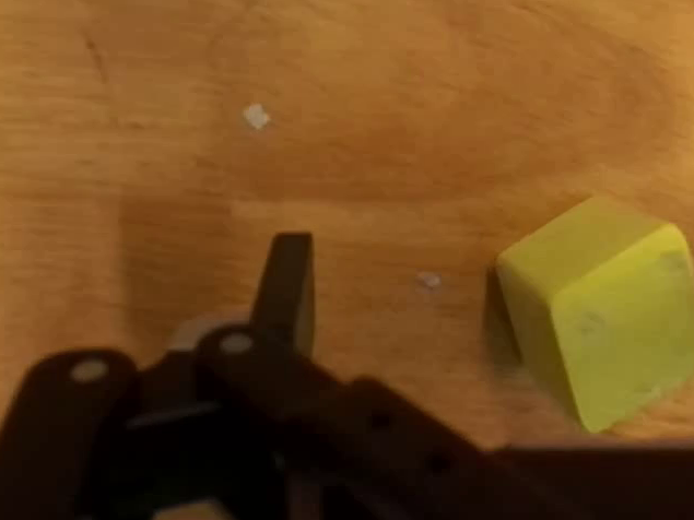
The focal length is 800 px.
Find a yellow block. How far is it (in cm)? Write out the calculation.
Pixel: (608, 318)
Endpoints: (553, 218), (663, 395)
Apparent size = sqrt((663 - 553)^2 + (395 - 218)^2) = 208 px
True size ≈ 4.3 cm
Distance = focal length * true size / apparent size = 800 * 4.3 / 208 = 16.5 cm
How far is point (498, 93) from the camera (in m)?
0.176
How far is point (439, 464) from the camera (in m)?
0.084
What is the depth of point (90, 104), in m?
0.162
